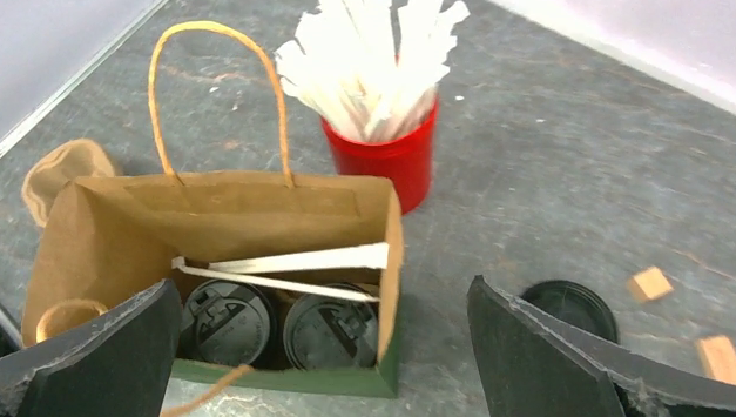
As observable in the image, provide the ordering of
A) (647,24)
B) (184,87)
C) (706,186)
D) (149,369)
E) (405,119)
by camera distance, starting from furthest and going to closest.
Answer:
1. (184,87)
2. (647,24)
3. (706,186)
4. (405,119)
5. (149,369)

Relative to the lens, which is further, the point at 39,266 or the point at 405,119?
the point at 405,119

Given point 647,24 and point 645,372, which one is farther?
point 647,24

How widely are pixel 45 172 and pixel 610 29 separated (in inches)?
27.59

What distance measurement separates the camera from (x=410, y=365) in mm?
511

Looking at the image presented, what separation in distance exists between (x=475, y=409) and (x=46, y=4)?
2.530ft

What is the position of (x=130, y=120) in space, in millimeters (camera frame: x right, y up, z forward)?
(-326, 121, 677)

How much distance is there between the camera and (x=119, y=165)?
2.125ft

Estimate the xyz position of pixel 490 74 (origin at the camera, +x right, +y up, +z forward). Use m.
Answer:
(0.150, 0.165, 0.652)

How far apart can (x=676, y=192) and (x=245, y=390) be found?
19.82 inches

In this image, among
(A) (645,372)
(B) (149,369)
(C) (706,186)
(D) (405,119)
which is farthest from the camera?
(C) (706,186)

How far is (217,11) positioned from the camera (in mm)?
746

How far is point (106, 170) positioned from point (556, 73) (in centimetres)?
54.8

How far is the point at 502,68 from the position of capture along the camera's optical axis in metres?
0.655

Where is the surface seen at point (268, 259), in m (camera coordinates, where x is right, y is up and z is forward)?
(-0.080, -0.040, 0.396)

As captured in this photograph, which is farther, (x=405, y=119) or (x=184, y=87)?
(x=184, y=87)

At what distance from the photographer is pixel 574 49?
2.153 ft

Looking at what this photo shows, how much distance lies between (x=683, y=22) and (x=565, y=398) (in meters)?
0.635

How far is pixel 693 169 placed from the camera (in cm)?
57.5

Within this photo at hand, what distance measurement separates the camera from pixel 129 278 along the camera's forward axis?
1.233 ft

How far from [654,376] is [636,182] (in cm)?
55.4

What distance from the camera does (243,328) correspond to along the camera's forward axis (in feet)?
1.385

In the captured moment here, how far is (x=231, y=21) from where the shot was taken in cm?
73.5
